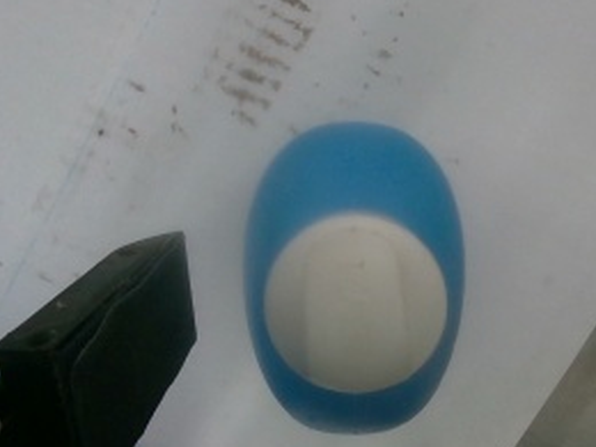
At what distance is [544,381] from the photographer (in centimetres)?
27.4

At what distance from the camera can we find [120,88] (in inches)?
10.90

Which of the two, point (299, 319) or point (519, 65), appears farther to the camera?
point (519, 65)

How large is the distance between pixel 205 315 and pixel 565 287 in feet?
0.670

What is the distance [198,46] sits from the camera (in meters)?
0.270

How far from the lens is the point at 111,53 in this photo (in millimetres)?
275

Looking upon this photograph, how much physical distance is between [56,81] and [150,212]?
0.084m

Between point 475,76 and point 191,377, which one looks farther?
point 191,377

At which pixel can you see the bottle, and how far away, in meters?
[356,289], 0.078 meters

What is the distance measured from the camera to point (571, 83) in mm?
252

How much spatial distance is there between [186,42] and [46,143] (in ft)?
0.307

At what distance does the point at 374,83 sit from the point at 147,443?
0.795ft

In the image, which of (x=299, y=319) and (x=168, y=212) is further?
(x=168, y=212)

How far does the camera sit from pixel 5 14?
27.8 centimetres

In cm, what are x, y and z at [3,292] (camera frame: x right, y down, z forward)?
(-16.3, 3.8, 29.8)

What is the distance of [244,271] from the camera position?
0.928 ft

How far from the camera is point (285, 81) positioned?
26.7cm

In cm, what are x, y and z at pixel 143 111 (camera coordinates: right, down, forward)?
(-8.1, -6.0, 27.7)
